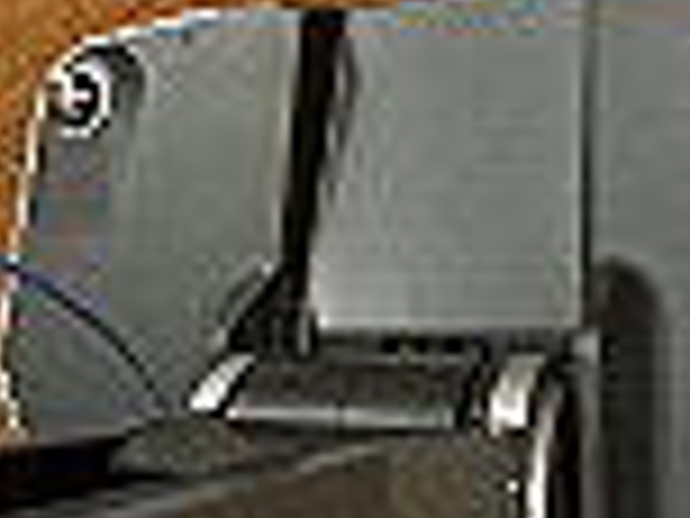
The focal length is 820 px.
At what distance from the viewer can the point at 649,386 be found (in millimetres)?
374

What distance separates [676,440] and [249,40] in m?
0.356

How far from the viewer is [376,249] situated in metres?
0.509

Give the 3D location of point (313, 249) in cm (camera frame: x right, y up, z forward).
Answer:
(-1.9, 0.6, 52.0)

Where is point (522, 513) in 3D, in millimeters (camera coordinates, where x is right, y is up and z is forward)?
(69, -99, 314)

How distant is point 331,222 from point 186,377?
0.129 m

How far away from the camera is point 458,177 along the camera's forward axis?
48.8cm

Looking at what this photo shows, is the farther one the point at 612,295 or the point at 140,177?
the point at 140,177

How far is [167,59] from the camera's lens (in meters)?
0.570

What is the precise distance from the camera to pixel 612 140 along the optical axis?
0.408 m

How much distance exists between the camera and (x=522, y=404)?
12.75 inches

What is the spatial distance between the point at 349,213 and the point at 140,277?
0.464 feet

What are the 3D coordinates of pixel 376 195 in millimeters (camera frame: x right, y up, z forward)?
(21, 40, 515)

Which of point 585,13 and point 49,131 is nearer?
point 585,13

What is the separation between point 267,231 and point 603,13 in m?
0.231

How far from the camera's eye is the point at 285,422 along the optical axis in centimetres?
33.6

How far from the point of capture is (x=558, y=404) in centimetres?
34.2

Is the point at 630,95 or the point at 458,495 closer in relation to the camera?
the point at 458,495

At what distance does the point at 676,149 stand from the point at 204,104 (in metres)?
0.302

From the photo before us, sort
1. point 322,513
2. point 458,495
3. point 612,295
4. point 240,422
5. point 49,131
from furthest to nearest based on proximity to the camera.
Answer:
point 49,131 → point 612,295 → point 240,422 → point 458,495 → point 322,513

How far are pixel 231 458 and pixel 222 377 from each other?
111 mm

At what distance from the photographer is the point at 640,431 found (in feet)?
1.217

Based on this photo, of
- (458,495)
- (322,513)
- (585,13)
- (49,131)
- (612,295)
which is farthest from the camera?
(49,131)
